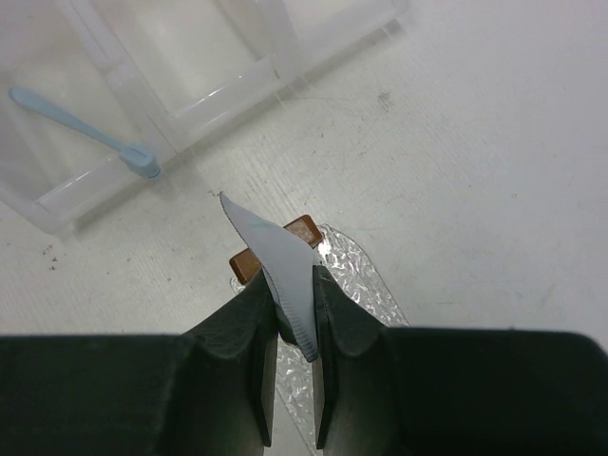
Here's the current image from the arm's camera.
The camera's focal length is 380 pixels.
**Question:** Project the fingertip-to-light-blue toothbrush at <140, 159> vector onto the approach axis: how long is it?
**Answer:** Roughly 13.3 cm

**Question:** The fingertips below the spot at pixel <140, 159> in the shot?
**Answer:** Yes

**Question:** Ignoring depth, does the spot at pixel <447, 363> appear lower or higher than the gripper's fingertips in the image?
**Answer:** Lower

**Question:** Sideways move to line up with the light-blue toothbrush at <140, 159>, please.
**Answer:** 11.6 cm left

